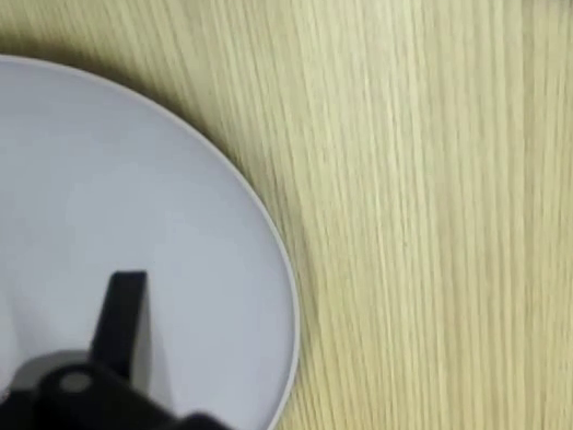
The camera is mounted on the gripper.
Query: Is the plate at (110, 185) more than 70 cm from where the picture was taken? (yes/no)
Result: no
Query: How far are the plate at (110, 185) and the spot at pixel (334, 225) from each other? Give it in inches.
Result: My estimate is 4.0 in.
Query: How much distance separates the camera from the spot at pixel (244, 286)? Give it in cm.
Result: It's roughly 36.0 cm from the lens.
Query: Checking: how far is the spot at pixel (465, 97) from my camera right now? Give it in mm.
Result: Approximately 343 mm.
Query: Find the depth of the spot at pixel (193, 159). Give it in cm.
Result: It's roughly 32.5 cm from the lens.
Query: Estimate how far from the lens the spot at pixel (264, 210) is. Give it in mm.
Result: Approximately 334 mm.
